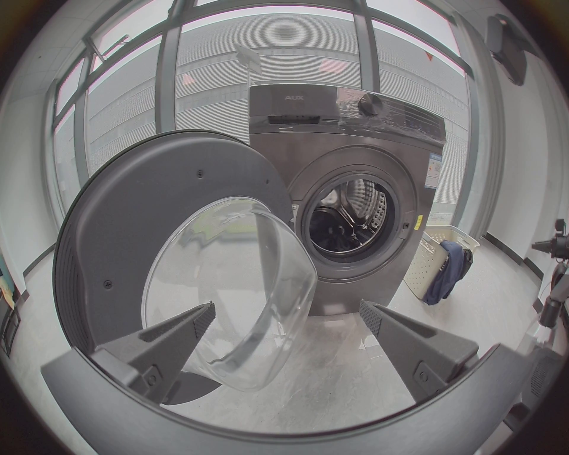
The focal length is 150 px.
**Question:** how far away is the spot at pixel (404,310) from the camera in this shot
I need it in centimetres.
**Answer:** About 59.4 cm.

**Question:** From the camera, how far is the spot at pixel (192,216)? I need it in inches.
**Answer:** About 5.6 in.

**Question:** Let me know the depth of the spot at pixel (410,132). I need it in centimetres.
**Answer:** About 29.2 cm.

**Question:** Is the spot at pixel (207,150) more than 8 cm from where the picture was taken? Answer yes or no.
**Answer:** Yes.

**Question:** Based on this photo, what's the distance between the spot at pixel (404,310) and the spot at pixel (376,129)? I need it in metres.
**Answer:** About 0.820 m.

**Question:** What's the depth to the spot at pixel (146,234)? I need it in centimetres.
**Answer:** About 10.1 cm.

